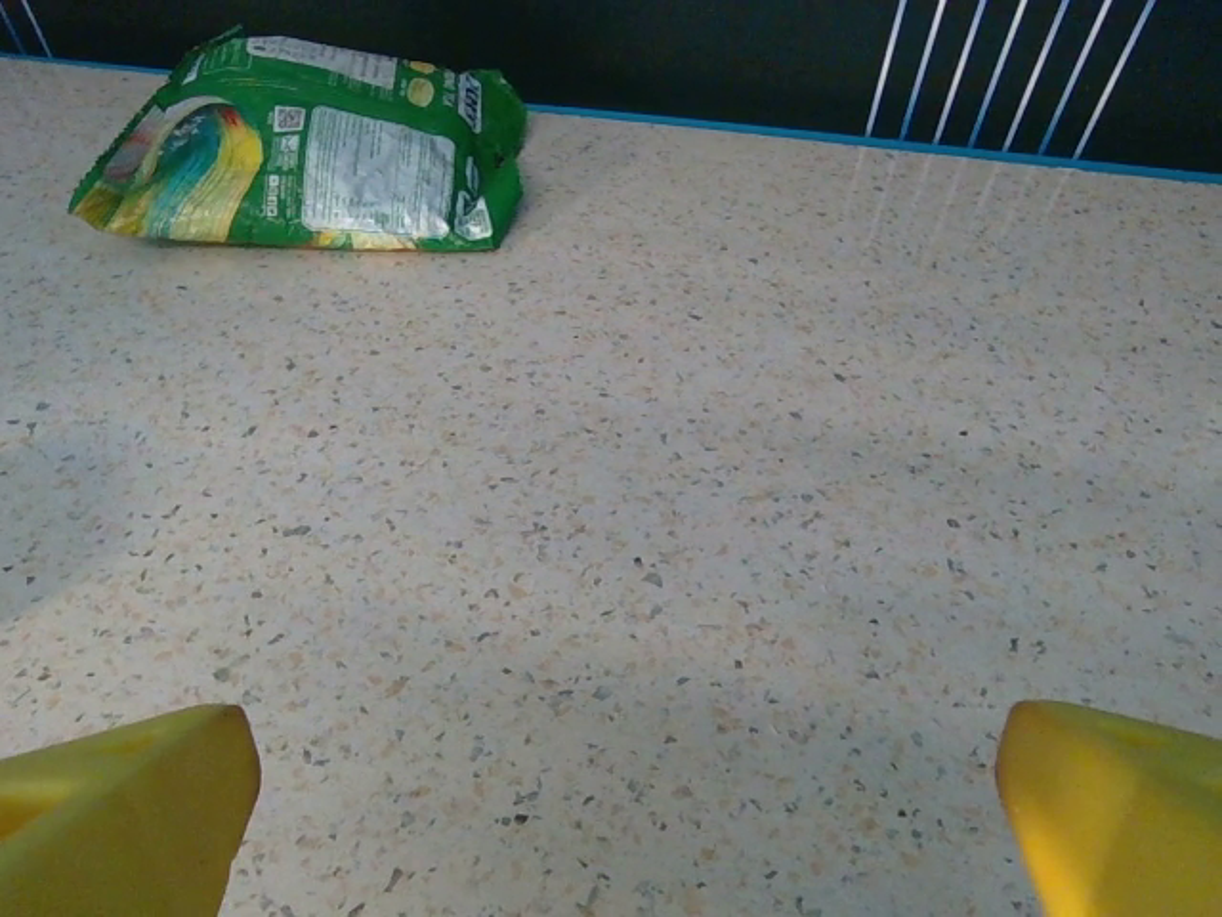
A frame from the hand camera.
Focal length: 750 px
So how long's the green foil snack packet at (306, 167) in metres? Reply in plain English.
The overall length of the green foil snack packet at (306, 167) works out to 0.163 meters.
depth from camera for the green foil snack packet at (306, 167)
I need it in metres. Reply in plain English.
Relative to the camera, the green foil snack packet at (306, 167) sits at a depth of 0.294 meters.
